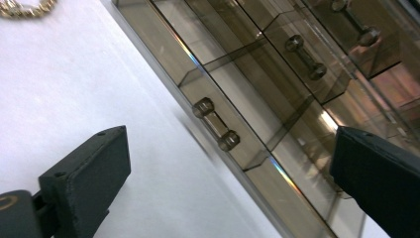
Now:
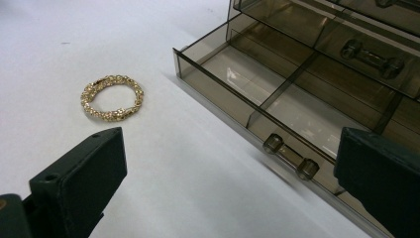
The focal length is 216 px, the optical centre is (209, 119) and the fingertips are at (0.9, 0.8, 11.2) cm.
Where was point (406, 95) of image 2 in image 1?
[317, 99]
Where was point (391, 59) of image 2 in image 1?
[320, 64]
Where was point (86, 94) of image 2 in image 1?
out of view
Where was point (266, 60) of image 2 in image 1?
[213, 29]
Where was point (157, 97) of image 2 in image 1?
[78, 14]
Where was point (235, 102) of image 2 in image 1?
[174, 56]
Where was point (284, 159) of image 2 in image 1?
[212, 125]
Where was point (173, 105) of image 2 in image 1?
[98, 32]
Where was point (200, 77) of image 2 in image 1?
[143, 15]
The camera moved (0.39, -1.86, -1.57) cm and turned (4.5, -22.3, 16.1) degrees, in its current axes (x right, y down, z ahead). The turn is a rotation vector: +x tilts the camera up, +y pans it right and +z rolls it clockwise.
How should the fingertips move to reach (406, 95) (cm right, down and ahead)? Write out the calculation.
Same point in image 1: (317, 99)
Lens distortion: small
Corrected for the turn = (317, 99) rotated by (-4.5, 22.3, -16.1) degrees = (440, 59)
Disparity in y = 59 - 95 = -36 px
Pixels from centre = 59 - 119 = -60 px
Depth = (focal length × move down - pixels from centre × move ahead) / disparity = (216 × (-1.86) - (-60) × (-1.57)) / (-36) = (-401.76 - 94.2) / (-36) = -495.96 / (-36) = 13.8 cm
Right of the camera ≈ 12.8 cm
Down from the camera ≈ -1.5 cm
Offset = (right, down, depth) - fingertips = (12.8, -1.5, 13.8) - (0.9, 0.8, 11.2) = (11.9, -2.3, 2.6) cm
Between the fingers? no
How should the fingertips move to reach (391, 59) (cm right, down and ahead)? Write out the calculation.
Same point in image 1: (320, 64)
Lens distortion: small
Corrected for the turn = (320, 64) rotated by (-4.5, 22.3, -16.1) degrees = (427, 15)
Disparity in y = 15 - 59 = -44 px
Pixels from centre = 15 - 119 = -104 px
Depth = (focal length × move down - pixels from centre × move ahead) / disparity = (216 × (-1.86) - (-104) × (-1.57)) / (-44) = (-401.76 - 163.28) / (-44) = -565.04 / (-44) = 12.8 cm
Right of the camera ≈ 11.0 cm
Down from the camera ≈ -3.6 cm
Offset = (right, down, depth) - fingertips = (11.0, -3.6, 12.8) - (0.9, 0.8, 11.2) = (10.1, -4.4, 1.6) cm
Between the fingers? no
